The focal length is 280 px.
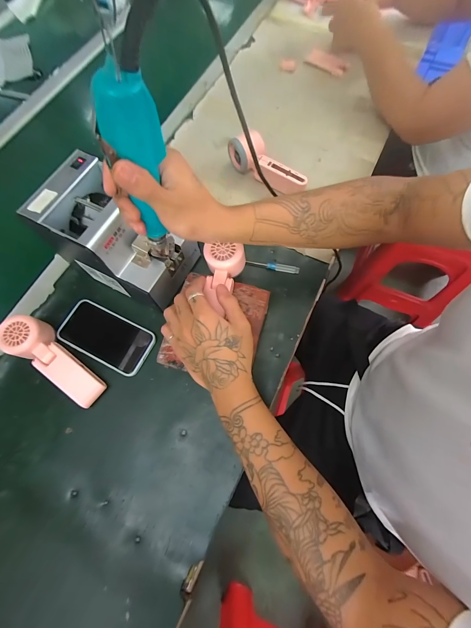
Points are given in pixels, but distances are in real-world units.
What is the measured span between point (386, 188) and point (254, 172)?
0.874 feet

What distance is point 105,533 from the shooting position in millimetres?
352

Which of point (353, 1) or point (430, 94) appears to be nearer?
point (430, 94)

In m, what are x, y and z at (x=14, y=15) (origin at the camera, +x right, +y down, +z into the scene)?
(-0.688, -0.933, 0.871)

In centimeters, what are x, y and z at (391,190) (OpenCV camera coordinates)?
(18.9, -14.9, 33.7)

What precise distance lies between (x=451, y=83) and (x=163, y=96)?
152.7 centimetres

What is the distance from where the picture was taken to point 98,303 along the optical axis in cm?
45.5

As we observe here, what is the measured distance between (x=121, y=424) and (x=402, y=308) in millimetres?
1084

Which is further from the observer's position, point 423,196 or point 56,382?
point 56,382

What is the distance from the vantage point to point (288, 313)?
0.479m

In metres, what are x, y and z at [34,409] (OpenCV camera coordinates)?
(-0.293, 0.138, 0.406)

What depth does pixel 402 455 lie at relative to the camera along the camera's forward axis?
1.026 feet

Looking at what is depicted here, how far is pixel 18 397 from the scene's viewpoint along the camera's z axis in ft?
1.343

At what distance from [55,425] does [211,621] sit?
848mm

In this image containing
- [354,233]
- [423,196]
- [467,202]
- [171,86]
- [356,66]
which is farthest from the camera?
[171,86]

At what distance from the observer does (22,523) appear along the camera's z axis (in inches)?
14.04

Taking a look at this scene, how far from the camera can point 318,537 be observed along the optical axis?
0.271 meters

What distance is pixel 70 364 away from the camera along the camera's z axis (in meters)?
0.400

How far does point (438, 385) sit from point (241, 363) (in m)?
0.207

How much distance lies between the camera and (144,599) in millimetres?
322

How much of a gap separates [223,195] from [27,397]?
0.472 m

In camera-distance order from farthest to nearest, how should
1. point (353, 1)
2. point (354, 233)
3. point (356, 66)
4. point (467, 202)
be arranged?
1. point (356, 66)
2. point (353, 1)
3. point (354, 233)
4. point (467, 202)

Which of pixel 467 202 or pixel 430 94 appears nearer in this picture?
pixel 467 202
